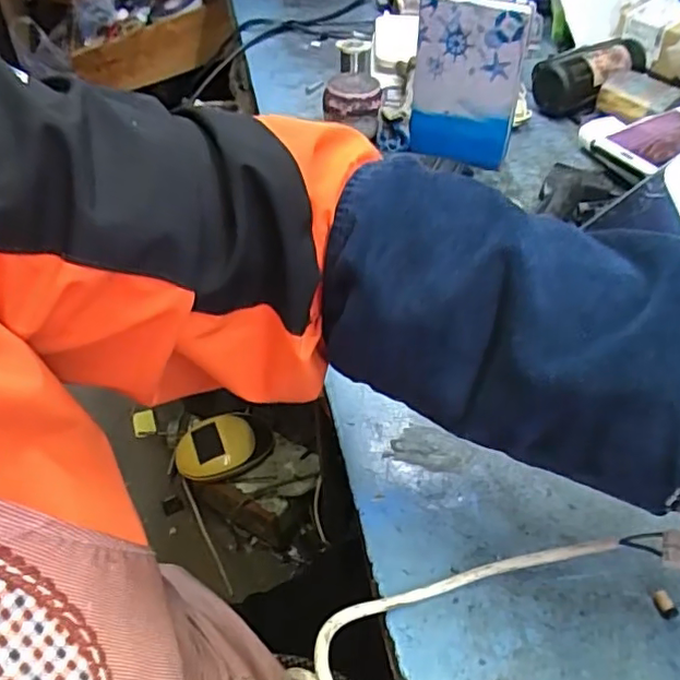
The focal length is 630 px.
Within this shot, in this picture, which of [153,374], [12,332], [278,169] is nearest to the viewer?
[12,332]

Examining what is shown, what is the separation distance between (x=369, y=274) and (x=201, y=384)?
0.138m

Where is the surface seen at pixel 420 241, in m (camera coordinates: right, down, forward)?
(0.033, -0.039, 0.257)

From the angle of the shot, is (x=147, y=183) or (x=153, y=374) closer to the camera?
(x=147, y=183)

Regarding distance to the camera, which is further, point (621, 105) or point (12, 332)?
point (621, 105)

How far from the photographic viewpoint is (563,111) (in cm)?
73.7

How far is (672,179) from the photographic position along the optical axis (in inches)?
19.82

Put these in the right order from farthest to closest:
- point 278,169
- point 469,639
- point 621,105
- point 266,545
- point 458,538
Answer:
point 266,545 > point 621,105 > point 458,538 > point 469,639 > point 278,169

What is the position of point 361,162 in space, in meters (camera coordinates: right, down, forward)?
(0.010, -0.078, 0.289)

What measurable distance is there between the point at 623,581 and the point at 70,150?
0.338m

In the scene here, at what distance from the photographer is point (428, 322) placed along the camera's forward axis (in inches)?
10.01

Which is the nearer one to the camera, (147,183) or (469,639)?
(147,183)

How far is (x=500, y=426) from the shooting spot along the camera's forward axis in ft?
0.846

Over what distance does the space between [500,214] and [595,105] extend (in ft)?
1.861

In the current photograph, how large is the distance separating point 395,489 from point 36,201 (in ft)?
0.839

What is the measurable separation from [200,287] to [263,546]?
106.0 cm

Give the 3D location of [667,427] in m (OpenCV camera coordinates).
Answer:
(0.114, 0.030, 0.213)

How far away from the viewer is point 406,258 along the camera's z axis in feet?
0.843

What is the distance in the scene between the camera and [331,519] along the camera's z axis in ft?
3.723

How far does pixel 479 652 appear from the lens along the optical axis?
12.23 inches

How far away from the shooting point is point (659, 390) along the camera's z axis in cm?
21.0

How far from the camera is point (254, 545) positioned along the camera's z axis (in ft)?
4.016

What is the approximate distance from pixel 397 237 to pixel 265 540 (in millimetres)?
1063
